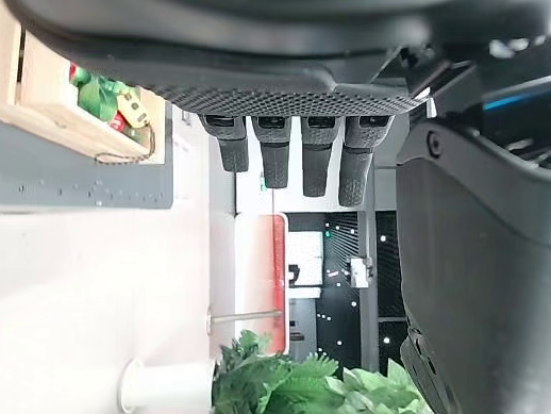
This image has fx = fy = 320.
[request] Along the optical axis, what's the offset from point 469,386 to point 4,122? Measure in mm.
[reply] Approx. 414 mm
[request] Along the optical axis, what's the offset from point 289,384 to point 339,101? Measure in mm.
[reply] Approx. -1256 mm
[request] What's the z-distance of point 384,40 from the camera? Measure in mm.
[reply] Approx. 51 mm
